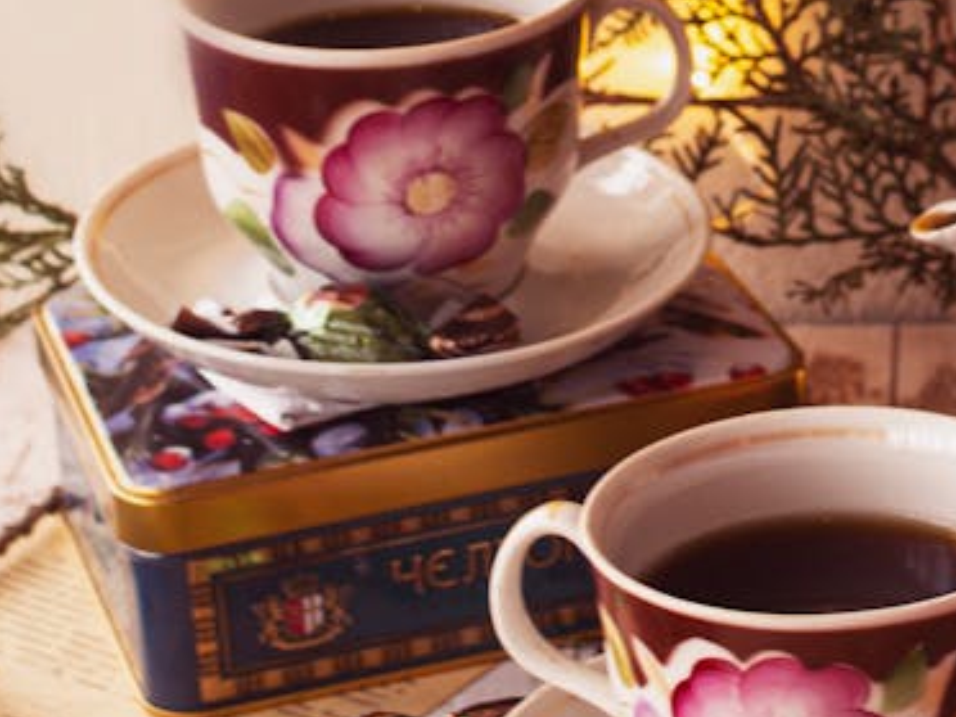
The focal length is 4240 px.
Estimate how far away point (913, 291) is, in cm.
117.9
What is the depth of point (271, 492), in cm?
96.1
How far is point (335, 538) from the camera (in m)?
0.97
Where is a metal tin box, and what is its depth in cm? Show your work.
Location: (353, 499)
Endpoints: (83, 551), (800, 391)
Size in pixels = sqrt((800 - 83)**2 + (551 - 391)**2) = 735 px
Actual size ~ 17.0 cm
Depth = focal length * actual size / size in pixels = 4240 * 17.0 / 735 = 98.1 cm
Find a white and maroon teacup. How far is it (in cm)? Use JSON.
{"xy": [813, 638], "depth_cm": 84.3}
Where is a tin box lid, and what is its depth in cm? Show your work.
Location: (384, 453)
Endpoints: (86, 453), (797, 379)
Size in pixels = sqrt((797 - 86)**2 + (453 - 379)**2) = 715 px
Actual size ~ 16.6 cm
Depth = focal length * actual size / size in pixels = 4240 * 16.6 / 715 = 98.4 cm
